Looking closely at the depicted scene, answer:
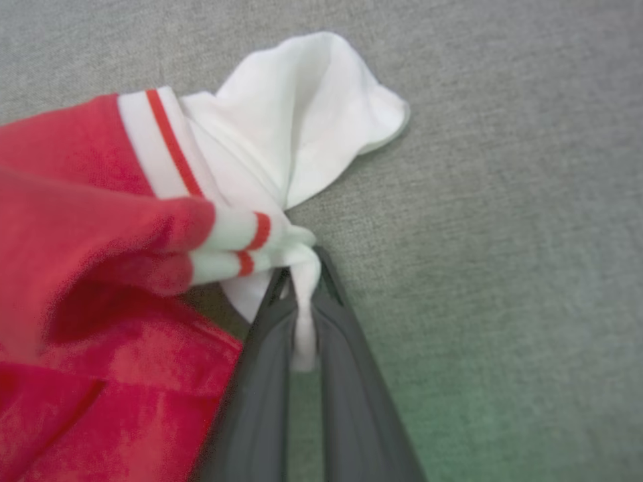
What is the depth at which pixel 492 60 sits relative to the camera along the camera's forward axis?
0.11 m

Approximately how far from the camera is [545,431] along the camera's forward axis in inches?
3.49

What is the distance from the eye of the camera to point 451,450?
0.298 ft

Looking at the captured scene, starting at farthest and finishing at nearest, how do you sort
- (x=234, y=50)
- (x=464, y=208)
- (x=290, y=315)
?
(x=234, y=50) → (x=464, y=208) → (x=290, y=315)

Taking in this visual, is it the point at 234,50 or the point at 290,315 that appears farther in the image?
the point at 234,50

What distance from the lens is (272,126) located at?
0.10 meters

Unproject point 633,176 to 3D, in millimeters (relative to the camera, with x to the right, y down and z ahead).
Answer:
(92, -19, 98)

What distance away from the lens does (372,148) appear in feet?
0.34

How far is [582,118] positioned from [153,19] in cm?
16.5

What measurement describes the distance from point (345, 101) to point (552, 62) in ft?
0.23

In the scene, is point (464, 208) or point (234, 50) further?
point (234, 50)

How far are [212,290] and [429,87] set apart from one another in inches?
3.85

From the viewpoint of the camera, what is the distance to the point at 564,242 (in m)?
0.10

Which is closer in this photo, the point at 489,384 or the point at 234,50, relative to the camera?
the point at 489,384

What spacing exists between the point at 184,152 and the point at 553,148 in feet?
0.36

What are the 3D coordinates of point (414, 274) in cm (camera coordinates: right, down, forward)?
(2.8, 1.0, 9.9)

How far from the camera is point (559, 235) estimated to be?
0.10m

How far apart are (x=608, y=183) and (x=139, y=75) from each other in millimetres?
167

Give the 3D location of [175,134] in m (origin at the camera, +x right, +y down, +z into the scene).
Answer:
(-0.043, -0.031, 0.094)

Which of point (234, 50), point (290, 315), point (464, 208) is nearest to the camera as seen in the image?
point (290, 315)

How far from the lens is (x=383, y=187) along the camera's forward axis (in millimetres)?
105

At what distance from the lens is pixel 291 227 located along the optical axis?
0.306ft

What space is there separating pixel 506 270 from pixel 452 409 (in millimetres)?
42
